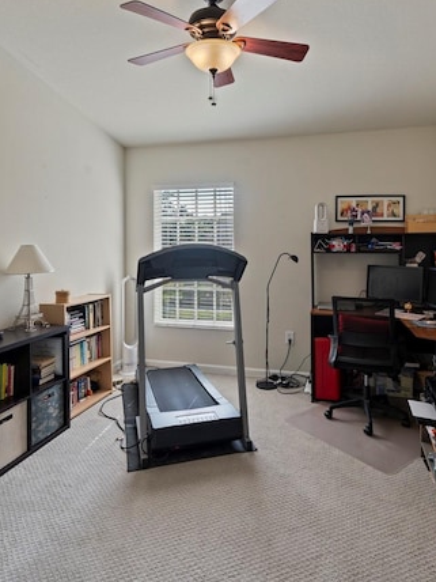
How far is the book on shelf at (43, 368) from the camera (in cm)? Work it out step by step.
Opposite edges: (42, 355), (42, 384)
True size ≈ 21.5 cm
Size in pixels = 384 − 355 = 29 px
Focal length ≈ 360 px
Depth = focal length × true size ÷ size in pixels = 360 × 21.5 ÷ 29 = 266.9 cm
